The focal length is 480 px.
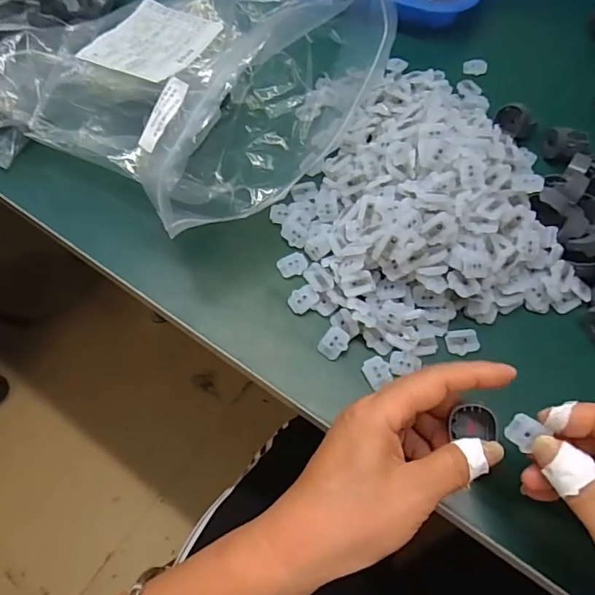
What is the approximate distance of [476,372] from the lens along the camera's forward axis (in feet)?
0.824

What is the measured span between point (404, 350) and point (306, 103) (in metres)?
0.251

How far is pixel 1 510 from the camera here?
3.020 feet

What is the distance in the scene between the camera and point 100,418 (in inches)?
39.30

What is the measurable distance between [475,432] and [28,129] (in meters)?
0.420

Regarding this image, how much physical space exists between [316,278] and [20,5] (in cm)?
39.3

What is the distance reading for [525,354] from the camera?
340 millimetres

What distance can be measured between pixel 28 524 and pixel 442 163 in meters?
1.008

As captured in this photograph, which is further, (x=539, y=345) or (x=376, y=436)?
(x=539, y=345)

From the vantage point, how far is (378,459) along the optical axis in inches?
8.98

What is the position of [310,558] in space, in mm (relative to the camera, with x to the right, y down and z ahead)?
(6, 118, 216)

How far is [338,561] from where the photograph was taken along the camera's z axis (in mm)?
216

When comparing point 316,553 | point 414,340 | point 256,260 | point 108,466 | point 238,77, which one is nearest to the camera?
point 316,553

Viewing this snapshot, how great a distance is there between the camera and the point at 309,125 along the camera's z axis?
434 millimetres

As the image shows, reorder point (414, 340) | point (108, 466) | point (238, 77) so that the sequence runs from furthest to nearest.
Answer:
point (108, 466) → point (238, 77) → point (414, 340)

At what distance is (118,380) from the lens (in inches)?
39.85

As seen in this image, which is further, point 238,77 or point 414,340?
point 238,77

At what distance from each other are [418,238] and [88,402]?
0.900 m

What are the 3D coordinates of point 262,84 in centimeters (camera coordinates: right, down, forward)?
(-3.5, -20.8, 46.5)

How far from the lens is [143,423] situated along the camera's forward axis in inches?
39.46

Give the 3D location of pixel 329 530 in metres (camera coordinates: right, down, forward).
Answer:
(0.015, 0.106, 0.217)

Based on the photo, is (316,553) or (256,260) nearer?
(316,553)

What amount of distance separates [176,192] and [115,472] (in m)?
0.786
